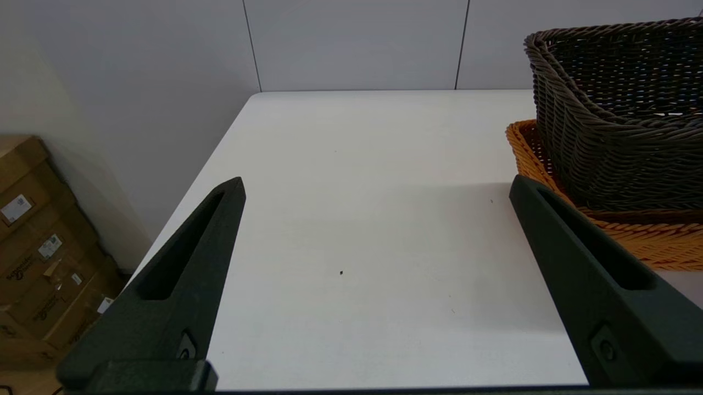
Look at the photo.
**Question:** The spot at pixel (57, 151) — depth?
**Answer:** 893 millimetres

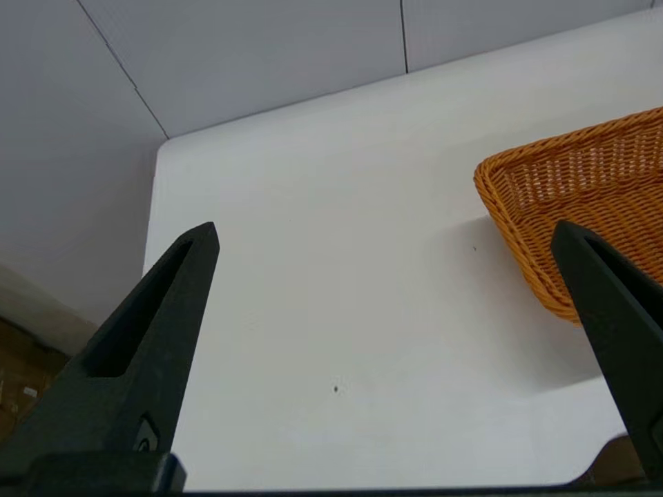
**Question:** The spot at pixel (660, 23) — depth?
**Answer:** 656 millimetres

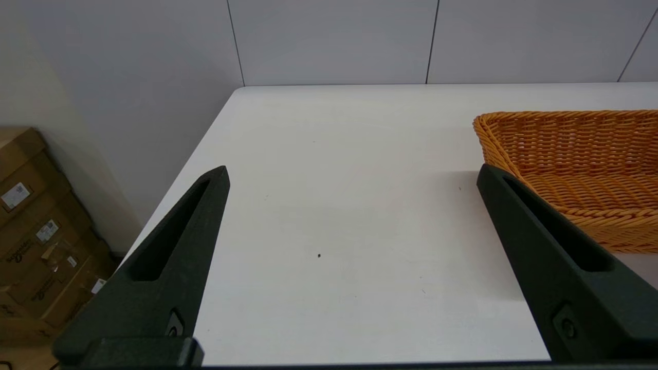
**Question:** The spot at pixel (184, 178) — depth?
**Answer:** 474 millimetres

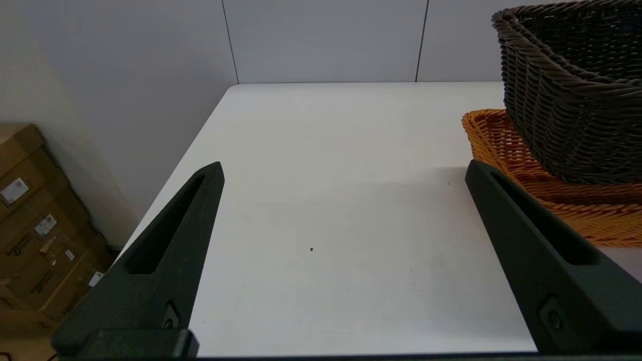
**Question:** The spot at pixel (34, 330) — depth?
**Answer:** 967 millimetres

